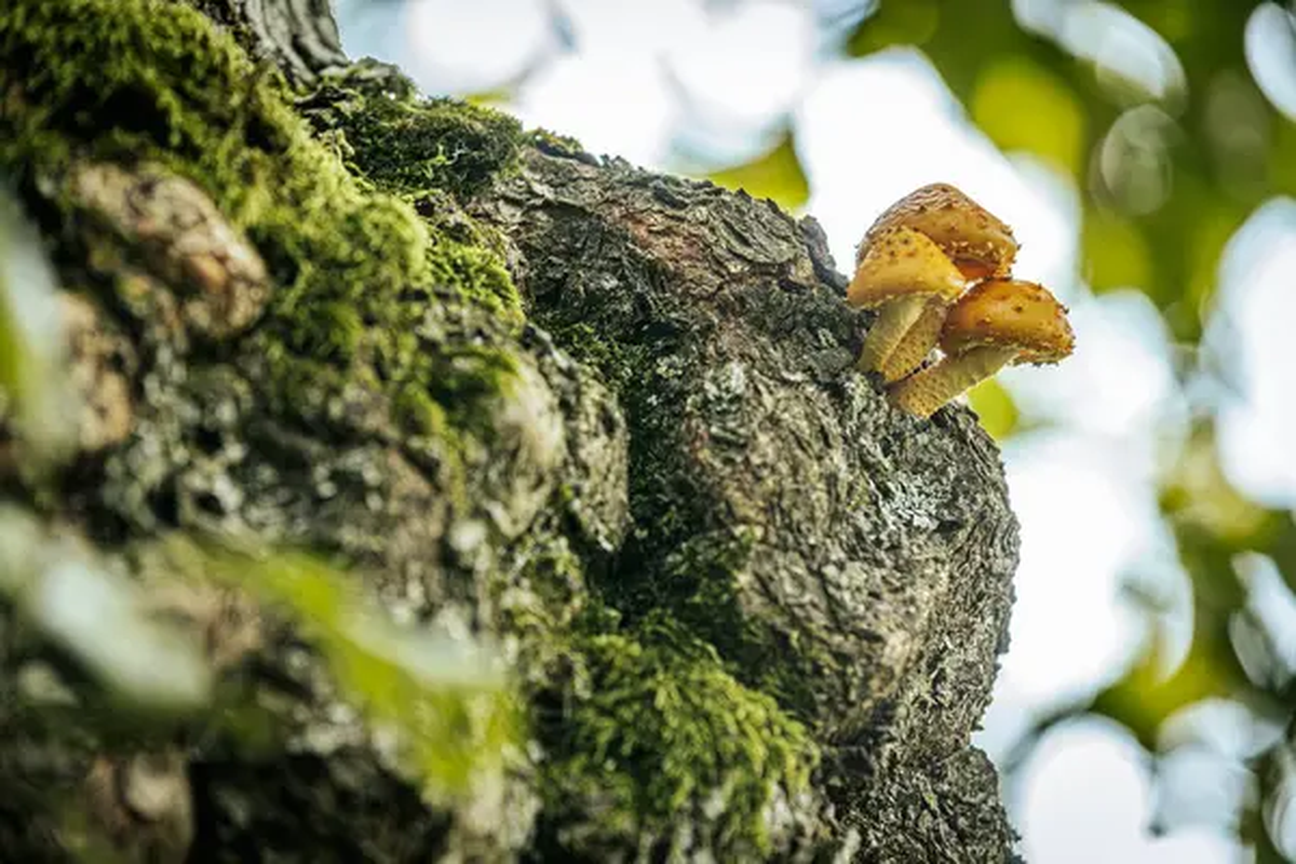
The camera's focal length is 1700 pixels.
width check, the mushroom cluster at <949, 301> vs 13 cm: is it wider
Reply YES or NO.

NO

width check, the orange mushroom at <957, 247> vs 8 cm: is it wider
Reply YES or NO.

NO

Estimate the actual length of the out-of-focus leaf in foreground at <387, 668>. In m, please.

around 0.075 m

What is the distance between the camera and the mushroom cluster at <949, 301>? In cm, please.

around 57.3 cm

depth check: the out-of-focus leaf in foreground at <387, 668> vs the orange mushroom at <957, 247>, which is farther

the orange mushroom

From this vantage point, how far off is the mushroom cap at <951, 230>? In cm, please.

around 56.8 cm

